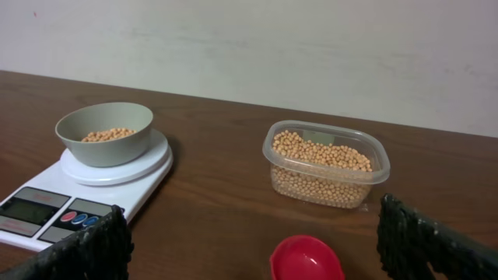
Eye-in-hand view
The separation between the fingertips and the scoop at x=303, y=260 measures 0.191 meters.
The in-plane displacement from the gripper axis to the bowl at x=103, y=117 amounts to 0.221 meters left and 0.057 meters down.
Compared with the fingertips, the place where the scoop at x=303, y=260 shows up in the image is lower.
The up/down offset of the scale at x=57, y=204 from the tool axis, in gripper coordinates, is 0.121 meters down.
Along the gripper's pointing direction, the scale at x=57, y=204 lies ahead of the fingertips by 0.160 meters.
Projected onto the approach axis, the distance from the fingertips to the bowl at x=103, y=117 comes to 0.289 meters.
